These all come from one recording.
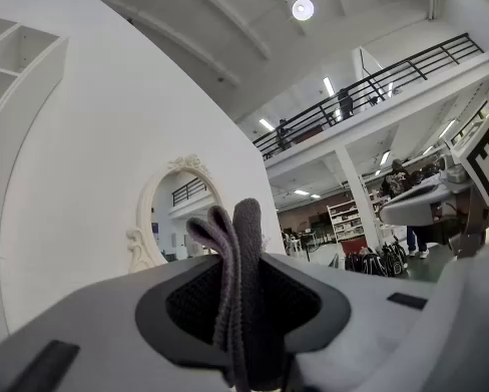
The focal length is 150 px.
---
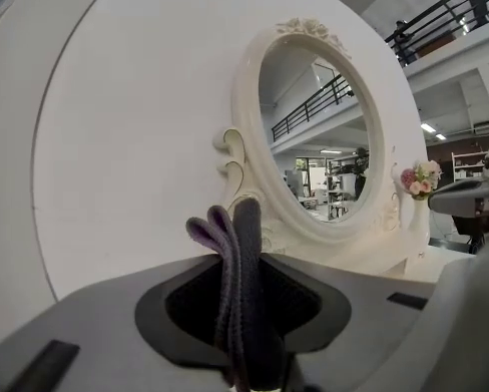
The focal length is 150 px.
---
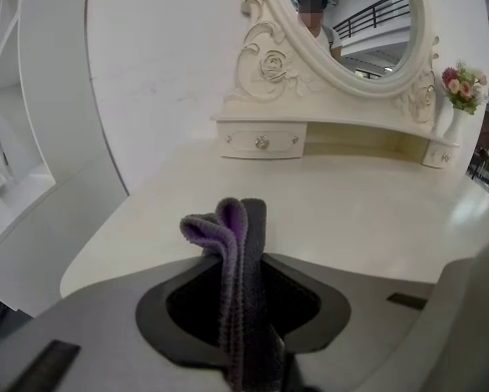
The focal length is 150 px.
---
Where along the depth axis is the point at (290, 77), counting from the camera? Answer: 1 foot
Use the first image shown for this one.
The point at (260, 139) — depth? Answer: 14 feet
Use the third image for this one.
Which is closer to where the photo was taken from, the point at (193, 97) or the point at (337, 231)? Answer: The point at (337, 231)
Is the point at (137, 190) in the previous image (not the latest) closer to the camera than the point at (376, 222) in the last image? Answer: No
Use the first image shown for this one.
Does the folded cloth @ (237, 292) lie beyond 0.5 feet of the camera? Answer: No
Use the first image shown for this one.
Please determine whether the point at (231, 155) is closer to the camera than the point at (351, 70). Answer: Yes
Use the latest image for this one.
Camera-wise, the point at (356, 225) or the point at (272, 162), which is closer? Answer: The point at (356, 225)
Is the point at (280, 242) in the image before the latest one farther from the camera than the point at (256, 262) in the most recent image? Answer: Yes
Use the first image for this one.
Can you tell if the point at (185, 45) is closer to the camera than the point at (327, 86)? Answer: Yes
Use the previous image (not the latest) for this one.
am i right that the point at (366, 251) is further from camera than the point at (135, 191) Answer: Yes
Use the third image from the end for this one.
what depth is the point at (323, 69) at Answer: 12 feet
